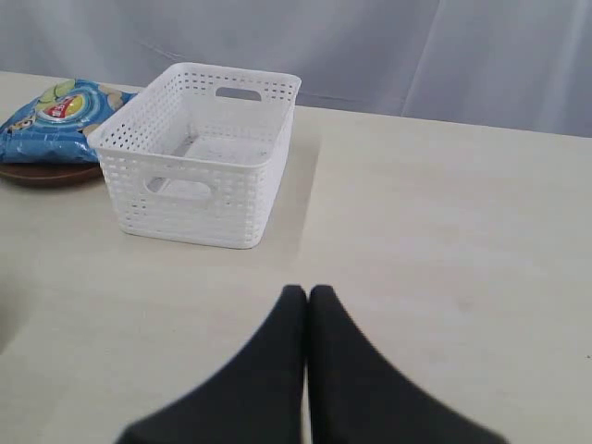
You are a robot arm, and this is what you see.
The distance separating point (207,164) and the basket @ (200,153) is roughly eight inches.
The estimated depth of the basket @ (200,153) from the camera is twenty-one inches.
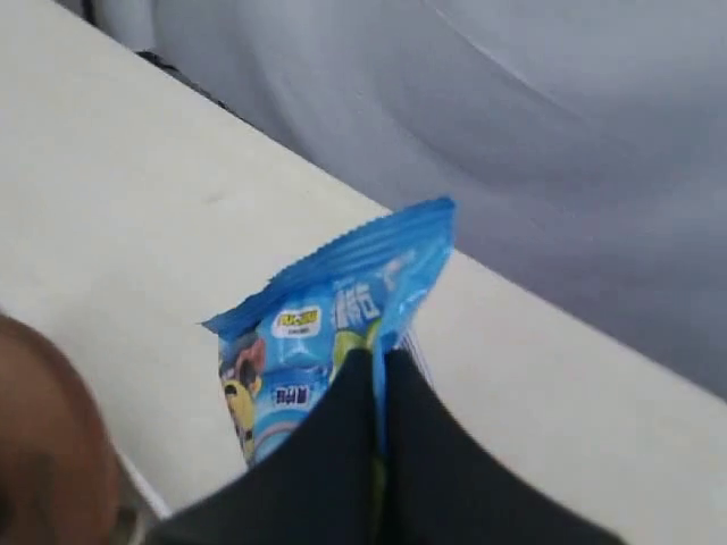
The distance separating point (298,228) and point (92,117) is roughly seven inches.
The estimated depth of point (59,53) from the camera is eighteen inches.
